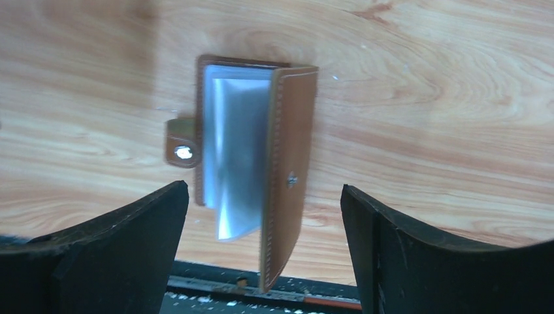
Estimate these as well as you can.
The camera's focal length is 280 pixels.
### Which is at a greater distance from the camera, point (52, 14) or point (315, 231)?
point (315, 231)

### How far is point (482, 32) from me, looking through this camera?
about 0.175 m

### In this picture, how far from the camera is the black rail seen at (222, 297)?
about 0.239 m

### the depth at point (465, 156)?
about 0.202 m

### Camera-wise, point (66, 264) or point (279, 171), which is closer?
point (66, 264)

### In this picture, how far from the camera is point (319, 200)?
about 0.209 m

